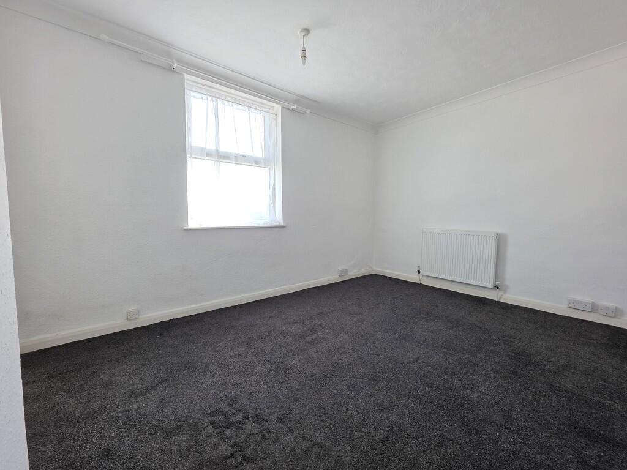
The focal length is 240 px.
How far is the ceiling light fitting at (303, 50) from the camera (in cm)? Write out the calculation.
Opposite edges: (304, 27), (304, 66)
Actual size ≈ 28.9 cm
Apparent size = 66 - 27 = 39 px
Depth = focal length * actual size / apparent size = 240 * 28.9 / 39 = 177.8 cm
